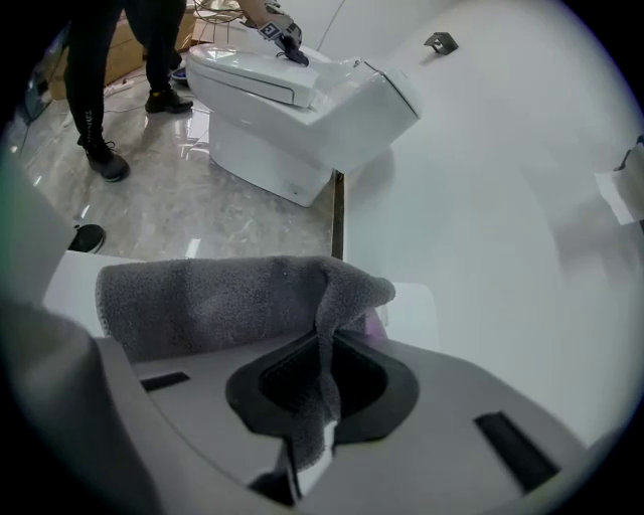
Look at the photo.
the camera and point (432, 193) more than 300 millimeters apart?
yes
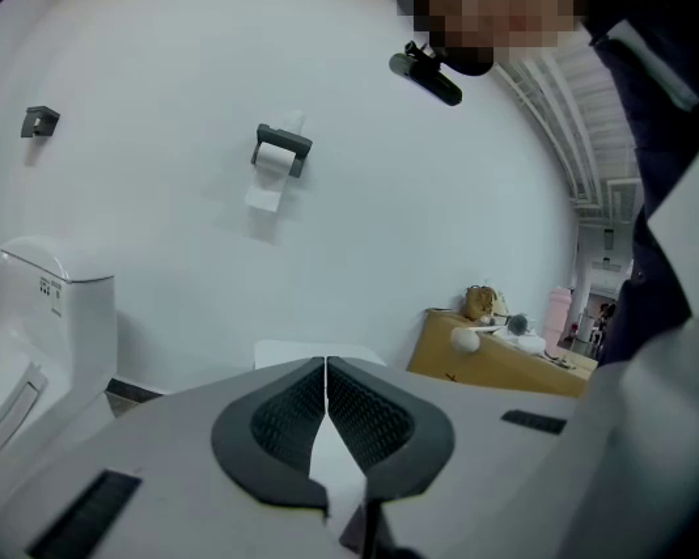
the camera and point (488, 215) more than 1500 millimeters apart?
no
